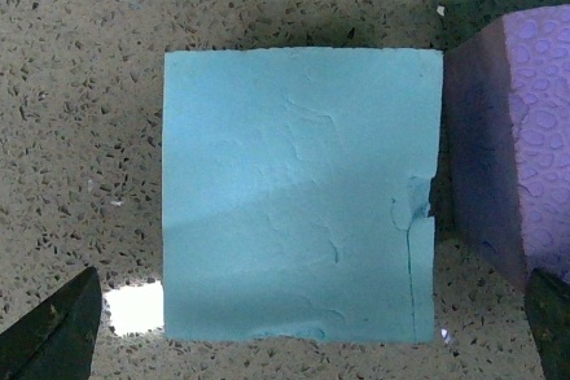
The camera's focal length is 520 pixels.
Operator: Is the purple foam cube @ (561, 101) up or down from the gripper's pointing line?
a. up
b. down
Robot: a. up
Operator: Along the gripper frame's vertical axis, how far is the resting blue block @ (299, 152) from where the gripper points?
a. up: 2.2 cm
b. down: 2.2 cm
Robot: a. up: 2.2 cm
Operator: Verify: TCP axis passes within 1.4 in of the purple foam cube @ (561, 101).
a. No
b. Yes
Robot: a. No
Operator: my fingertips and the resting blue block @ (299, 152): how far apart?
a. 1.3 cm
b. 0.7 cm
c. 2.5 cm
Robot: c. 2.5 cm
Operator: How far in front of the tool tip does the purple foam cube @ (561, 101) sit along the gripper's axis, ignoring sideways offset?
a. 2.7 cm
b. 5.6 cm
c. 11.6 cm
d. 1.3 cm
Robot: d. 1.3 cm
